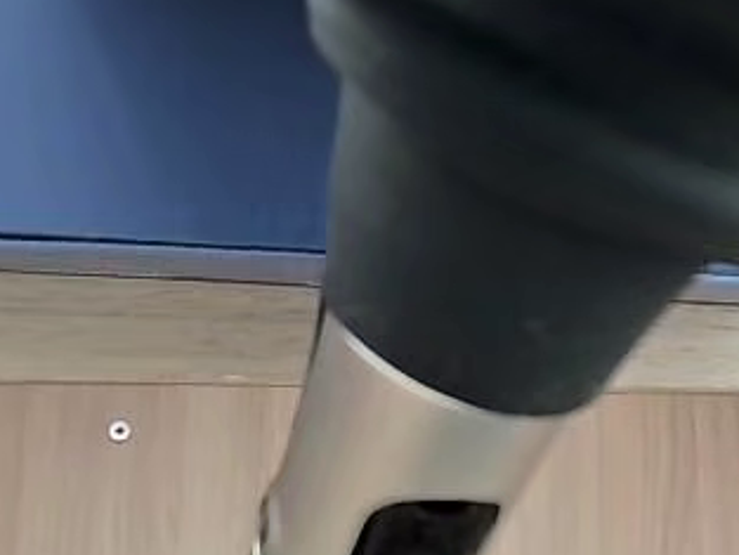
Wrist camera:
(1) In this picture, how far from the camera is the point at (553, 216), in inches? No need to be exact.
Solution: around 2 in
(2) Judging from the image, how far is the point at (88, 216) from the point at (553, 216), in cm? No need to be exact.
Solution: around 6 cm
